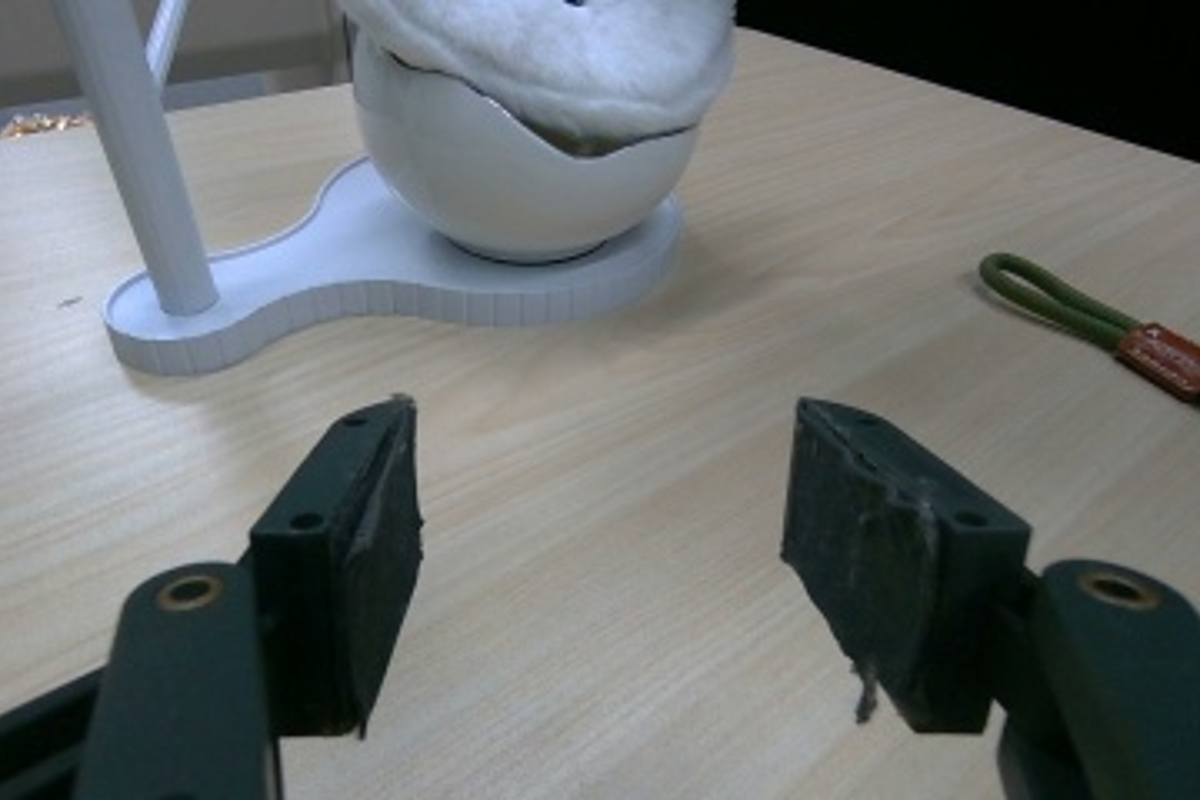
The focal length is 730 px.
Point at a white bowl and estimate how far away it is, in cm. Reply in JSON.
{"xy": [525, 201], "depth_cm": 24.6}
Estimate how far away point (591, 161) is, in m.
0.238
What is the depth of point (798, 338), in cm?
28.4
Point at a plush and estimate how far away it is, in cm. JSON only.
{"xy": [601, 68], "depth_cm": 23.2}
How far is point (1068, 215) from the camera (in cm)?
38.9
